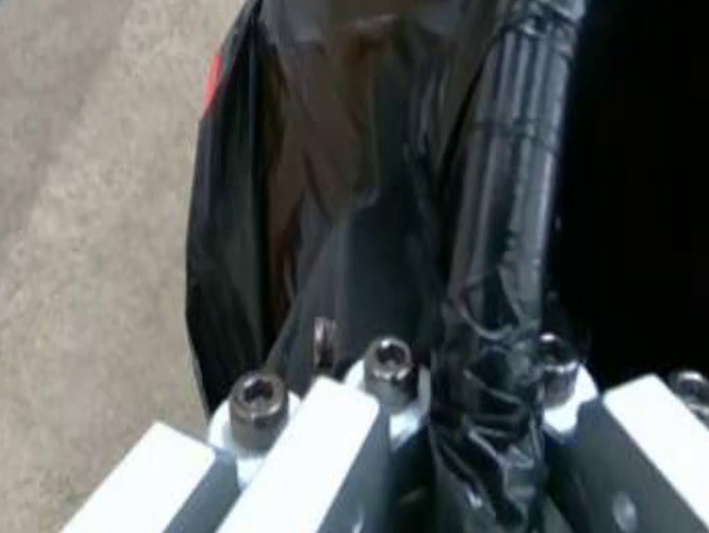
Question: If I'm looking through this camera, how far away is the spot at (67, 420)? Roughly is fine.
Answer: About 51 centimeters from the camera.

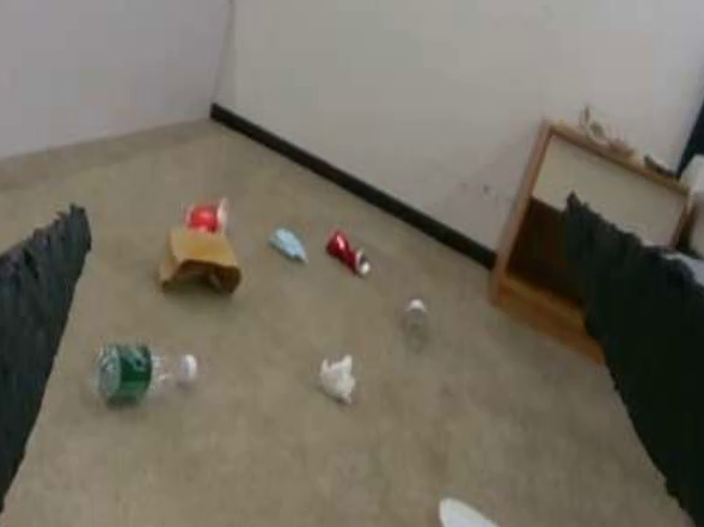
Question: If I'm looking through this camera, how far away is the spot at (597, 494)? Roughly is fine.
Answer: About 123 centimeters from the camera.

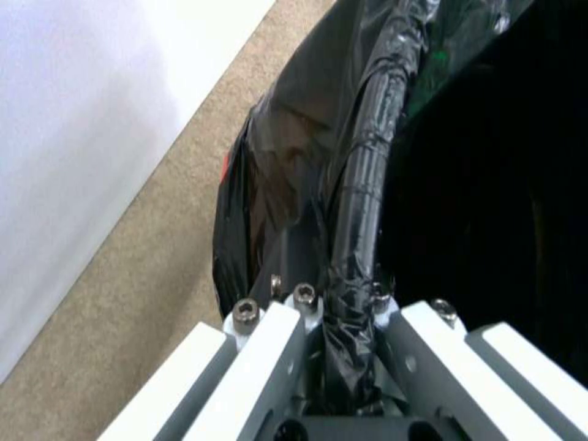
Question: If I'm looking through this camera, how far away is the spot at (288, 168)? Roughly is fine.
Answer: About 13 centimeters from the camera.

